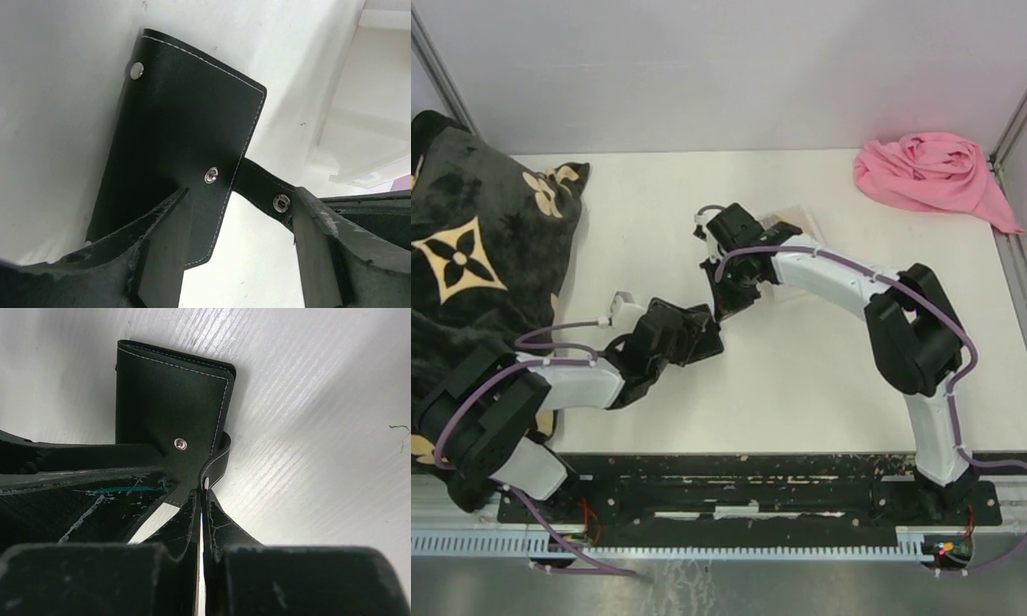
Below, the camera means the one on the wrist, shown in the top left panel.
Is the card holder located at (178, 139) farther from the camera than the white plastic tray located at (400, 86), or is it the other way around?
the white plastic tray
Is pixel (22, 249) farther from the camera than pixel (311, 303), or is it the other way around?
pixel (22, 249)
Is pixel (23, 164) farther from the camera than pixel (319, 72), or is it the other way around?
pixel (319, 72)
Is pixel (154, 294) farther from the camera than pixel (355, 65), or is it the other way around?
pixel (355, 65)
